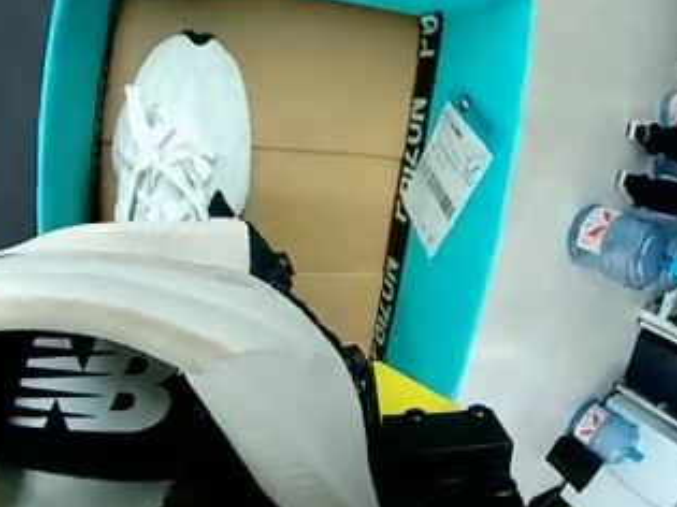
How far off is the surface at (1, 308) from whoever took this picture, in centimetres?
6.5 cm

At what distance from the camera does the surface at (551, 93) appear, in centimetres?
140.4 cm

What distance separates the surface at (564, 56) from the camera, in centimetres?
137.6 cm

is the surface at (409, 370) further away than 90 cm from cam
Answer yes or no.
no

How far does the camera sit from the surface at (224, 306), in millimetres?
78 mm

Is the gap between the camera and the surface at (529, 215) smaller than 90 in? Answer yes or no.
yes

